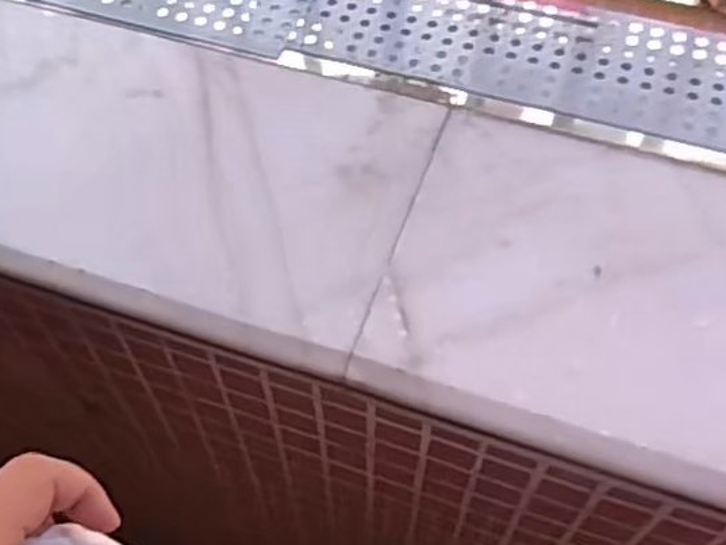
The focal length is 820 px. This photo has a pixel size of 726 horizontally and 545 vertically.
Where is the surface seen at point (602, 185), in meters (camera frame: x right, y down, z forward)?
(0.193, -0.070, 0.660)

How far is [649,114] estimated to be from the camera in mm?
714

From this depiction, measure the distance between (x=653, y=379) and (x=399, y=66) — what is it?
1.195 feet

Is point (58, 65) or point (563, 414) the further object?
point (58, 65)

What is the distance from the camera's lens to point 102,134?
0.71 m

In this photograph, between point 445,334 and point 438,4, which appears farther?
point 438,4

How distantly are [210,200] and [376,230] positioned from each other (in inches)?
5.56

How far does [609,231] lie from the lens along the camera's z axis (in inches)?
25.09

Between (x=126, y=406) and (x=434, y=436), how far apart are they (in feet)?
1.42

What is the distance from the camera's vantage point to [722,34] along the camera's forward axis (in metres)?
0.78

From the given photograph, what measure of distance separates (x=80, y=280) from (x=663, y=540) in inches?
21.76

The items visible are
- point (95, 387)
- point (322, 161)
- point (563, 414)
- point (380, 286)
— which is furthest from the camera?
point (95, 387)

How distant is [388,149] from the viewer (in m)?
0.69

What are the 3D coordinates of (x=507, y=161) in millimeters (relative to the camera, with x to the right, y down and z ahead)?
(120, -92, 680)

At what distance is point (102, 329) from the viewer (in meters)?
0.80

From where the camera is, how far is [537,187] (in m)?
0.66

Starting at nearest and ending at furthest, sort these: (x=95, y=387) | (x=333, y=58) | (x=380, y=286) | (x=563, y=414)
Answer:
1. (x=563, y=414)
2. (x=380, y=286)
3. (x=333, y=58)
4. (x=95, y=387)

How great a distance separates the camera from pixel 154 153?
0.70 metres

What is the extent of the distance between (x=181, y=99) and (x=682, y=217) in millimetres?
439

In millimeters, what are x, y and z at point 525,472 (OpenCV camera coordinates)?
(142, 175, 718)

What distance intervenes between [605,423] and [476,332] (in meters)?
0.11

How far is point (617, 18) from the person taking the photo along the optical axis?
79.4 cm
